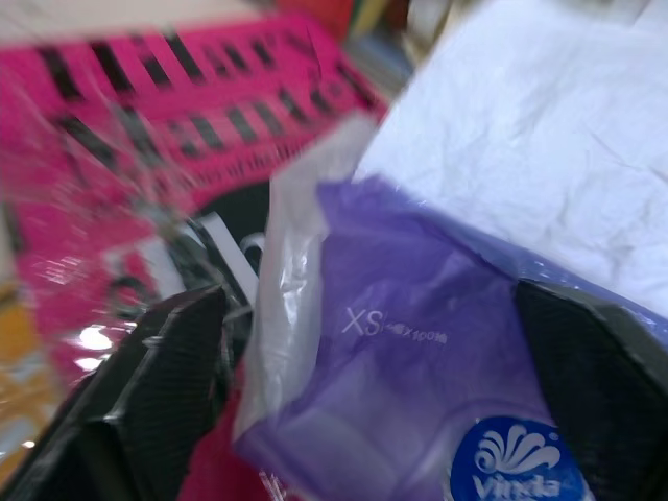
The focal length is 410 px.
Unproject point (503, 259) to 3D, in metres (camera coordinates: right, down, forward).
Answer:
(0.050, 0.002, 0.118)

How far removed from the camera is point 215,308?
9.1cm

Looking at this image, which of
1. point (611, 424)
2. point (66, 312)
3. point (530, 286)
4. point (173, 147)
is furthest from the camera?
point (173, 147)

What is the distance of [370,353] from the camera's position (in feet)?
0.341

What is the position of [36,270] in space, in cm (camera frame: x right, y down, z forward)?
(-8.8, 0.6, 11.9)

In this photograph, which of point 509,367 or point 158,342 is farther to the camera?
point 509,367

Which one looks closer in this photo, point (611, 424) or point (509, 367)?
point (611, 424)

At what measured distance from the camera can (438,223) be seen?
117mm

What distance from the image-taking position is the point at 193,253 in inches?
5.18

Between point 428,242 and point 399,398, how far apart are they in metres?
0.042

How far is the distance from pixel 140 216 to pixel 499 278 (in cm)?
11.4

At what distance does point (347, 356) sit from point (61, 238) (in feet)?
0.318

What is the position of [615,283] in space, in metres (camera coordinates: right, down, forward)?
(0.074, 0.008, 0.106)

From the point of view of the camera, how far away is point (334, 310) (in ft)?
0.349

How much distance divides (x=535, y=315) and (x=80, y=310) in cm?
11.9

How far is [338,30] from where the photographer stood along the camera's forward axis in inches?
10.19

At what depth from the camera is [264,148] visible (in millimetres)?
166

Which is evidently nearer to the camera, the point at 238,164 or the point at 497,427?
the point at 497,427

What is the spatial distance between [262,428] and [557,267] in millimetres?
87

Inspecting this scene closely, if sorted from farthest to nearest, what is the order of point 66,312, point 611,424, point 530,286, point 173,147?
1. point 173,147
2. point 66,312
3. point 530,286
4. point 611,424

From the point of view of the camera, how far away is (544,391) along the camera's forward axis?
8.7cm

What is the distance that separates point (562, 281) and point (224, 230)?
105 millimetres

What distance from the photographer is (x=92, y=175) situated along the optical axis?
0.142 m
